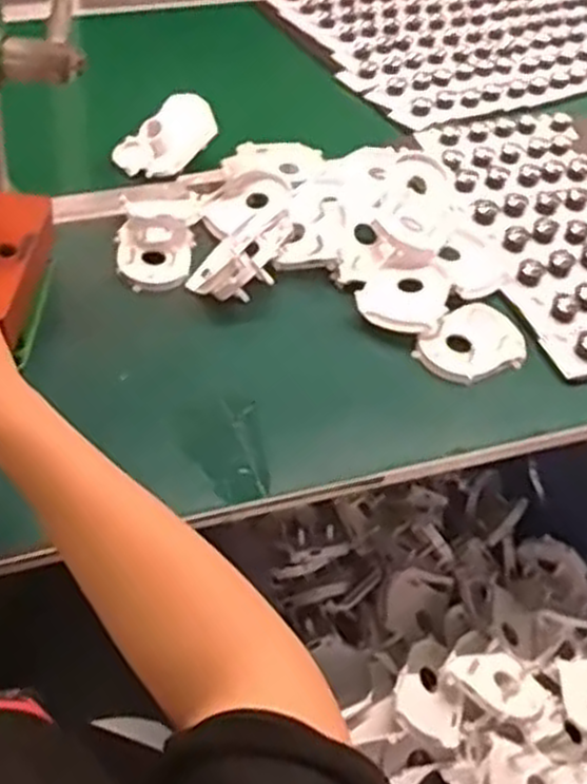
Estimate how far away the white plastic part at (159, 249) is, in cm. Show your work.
Edges: (114, 253), (193, 253)
Physical span ≈ 7.1 cm
Apparent span = 193 − 114 = 79 px
Focal length ≈ 840 px
Depth = focal length × physical span / apparent span = 840 × 7.1 / 79 = 75.5 cm
